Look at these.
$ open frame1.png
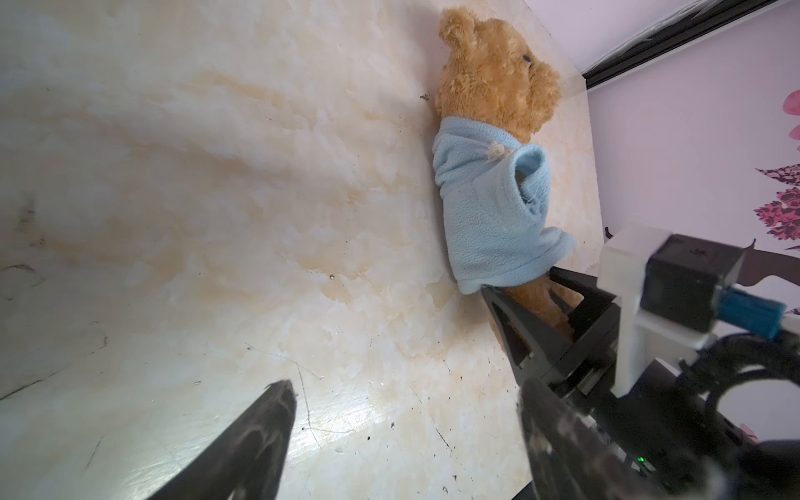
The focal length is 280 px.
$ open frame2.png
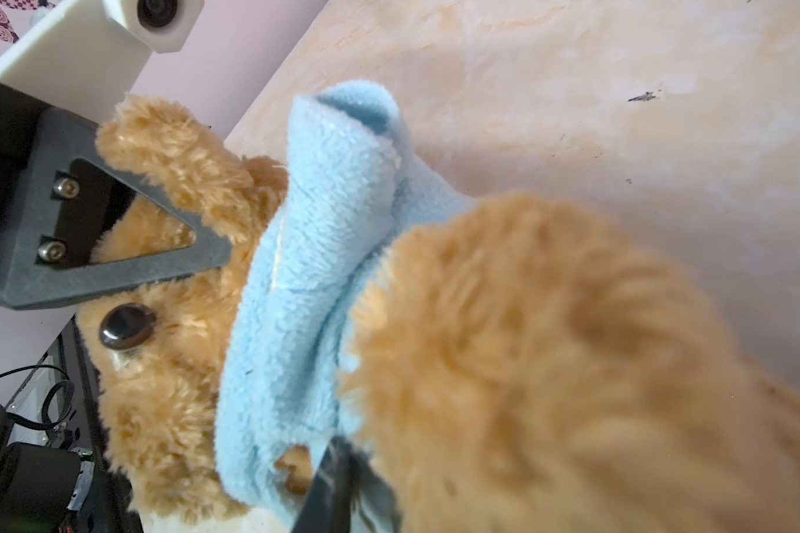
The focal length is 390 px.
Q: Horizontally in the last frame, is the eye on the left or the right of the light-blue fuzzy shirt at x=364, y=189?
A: left
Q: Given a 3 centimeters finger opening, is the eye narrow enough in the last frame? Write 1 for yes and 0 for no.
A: 1
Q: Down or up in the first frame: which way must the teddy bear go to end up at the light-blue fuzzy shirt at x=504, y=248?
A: down
